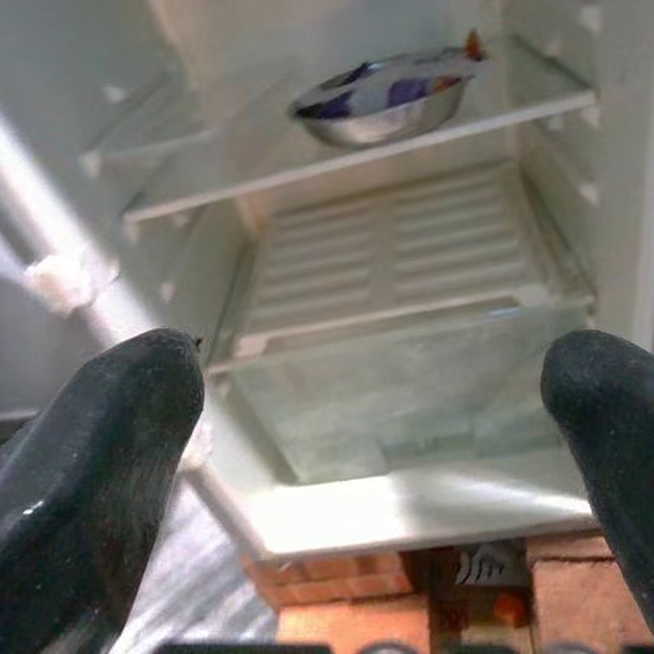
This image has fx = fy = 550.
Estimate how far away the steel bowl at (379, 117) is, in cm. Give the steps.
True size ≈ 11.9 cm
Edges: (305, 129), (457, 106)
Size in pixels = √((457 - 305)² + (129 - 106)²) = 154 px
Depth = focal length × true size / size in pixels = 550 × 11.9 / 154 = 42.5 cm
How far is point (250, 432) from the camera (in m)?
0.641
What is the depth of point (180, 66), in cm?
63.1
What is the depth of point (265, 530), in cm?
65.8
